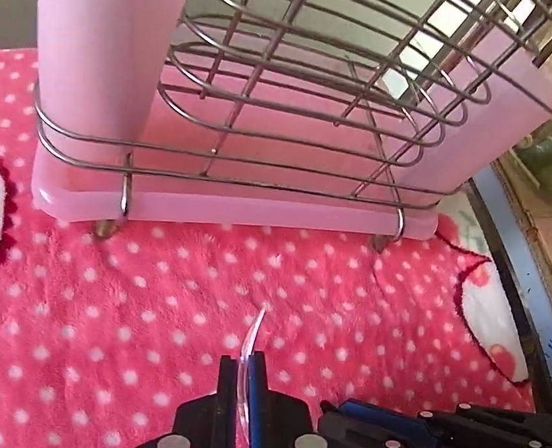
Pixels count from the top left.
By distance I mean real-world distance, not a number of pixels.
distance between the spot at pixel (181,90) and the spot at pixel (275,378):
17.1 centimetres
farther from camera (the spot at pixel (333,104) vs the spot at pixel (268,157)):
The spot at pixel (333,104)
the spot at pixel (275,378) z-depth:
20.7 centimetres
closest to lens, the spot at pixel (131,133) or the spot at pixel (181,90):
The spot at pixel (131,133)
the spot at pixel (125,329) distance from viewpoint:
18.3 centimetres
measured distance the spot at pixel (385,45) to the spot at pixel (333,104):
87.6 centimetres
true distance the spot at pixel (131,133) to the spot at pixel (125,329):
9.4 centimetres
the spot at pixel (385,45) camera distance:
101.0 centimetres
